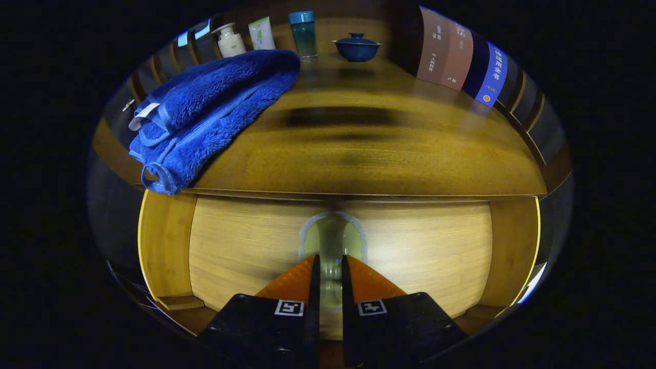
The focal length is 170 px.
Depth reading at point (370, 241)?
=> 18 centimetres
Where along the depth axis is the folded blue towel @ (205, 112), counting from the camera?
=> 8 centimetres
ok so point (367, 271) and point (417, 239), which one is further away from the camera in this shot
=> Point (417, 239)
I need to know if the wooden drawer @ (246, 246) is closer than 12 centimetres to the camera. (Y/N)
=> N
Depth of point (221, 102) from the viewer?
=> 9 centimetres
